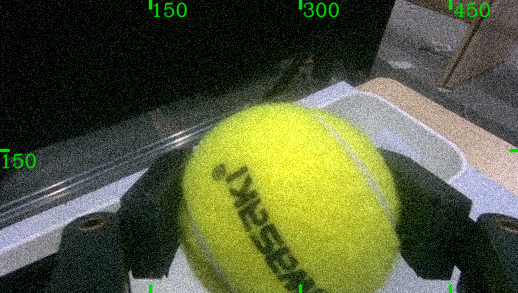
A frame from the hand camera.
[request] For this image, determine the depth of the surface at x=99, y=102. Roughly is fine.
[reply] Close to 1123 mm.
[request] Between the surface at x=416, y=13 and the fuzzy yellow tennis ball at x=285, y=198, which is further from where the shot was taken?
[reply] The more distant is the surface at x=416, y=13.
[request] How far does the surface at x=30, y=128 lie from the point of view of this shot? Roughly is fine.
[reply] It's 1053 mm away.
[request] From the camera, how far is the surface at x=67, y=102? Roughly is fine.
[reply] Estimated at 1059 mm.
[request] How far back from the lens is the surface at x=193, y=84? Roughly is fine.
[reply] Estimated at 1312 mm.
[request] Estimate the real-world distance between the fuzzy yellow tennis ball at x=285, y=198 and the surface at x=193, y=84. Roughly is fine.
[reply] Roughly 1326 mm in a straight line.
